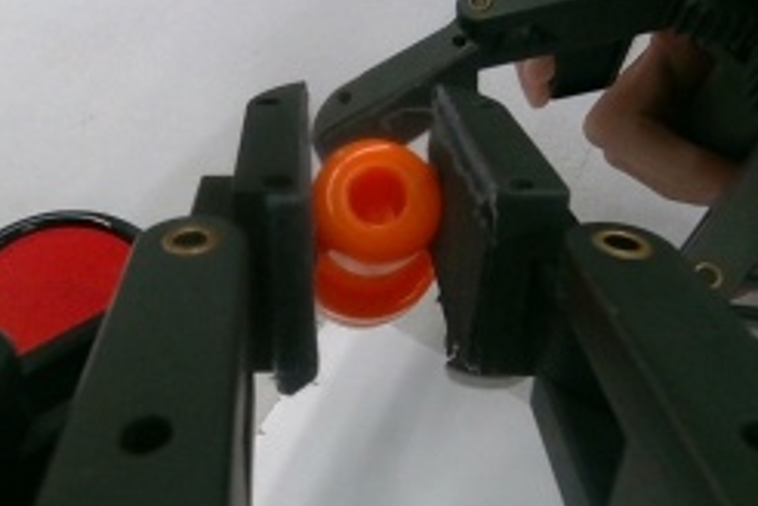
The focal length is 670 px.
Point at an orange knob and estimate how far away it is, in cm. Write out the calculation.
Position in the image: (374, 183)
Endpoints: (375, 140), (375, 322)
Span in the image = 322 − 140 = 182 px
True span ≈ 3.0 cm
Depth = focal length × true span / span in the image = 670 × 3.0 / 182 = 11.0 cm
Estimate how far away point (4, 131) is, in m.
0.247
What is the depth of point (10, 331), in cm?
18.7
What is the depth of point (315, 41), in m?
0.318
